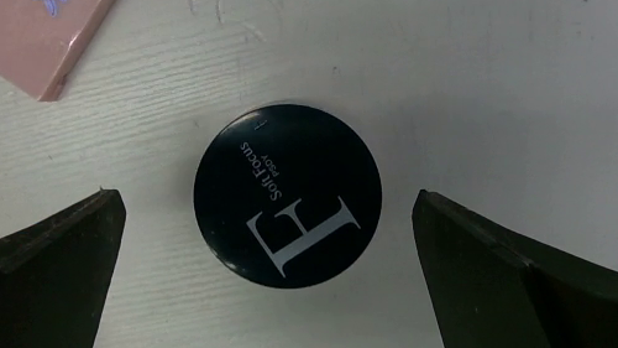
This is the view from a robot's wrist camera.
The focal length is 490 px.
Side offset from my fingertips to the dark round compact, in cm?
0.7 cm right
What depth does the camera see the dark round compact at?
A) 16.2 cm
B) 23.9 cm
A
